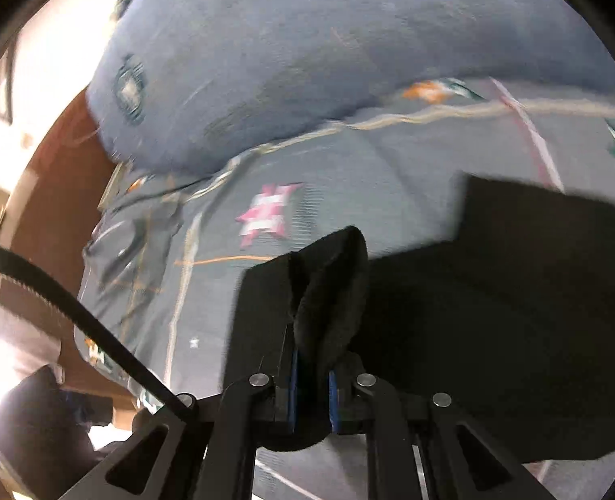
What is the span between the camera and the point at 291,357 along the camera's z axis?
0.09 metres

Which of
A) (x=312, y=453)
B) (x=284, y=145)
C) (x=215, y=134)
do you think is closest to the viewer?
(x=312, y=453)

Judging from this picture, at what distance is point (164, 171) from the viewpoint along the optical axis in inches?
19.36

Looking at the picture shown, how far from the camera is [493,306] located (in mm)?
94

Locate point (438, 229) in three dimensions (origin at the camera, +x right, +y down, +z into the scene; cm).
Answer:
(7.5, -1.2, 12.9)

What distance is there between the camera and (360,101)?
284 millimetres

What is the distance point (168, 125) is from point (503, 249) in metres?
0.55

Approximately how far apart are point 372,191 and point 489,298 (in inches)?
4.32

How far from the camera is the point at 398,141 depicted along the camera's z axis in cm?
18.3

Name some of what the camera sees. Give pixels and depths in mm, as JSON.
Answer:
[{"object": "pants", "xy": [493, 331], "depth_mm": 89}]

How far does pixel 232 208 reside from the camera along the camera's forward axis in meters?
0.29

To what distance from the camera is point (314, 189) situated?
216 millimetres

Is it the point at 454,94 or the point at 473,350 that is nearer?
the point at 473,350

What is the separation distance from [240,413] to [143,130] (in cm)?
59.7

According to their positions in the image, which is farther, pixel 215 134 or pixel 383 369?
pixel 215 134

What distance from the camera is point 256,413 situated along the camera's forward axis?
6.3cm

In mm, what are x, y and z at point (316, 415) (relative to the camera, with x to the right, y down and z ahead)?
(4, 64, 81)

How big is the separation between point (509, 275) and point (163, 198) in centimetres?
56.9
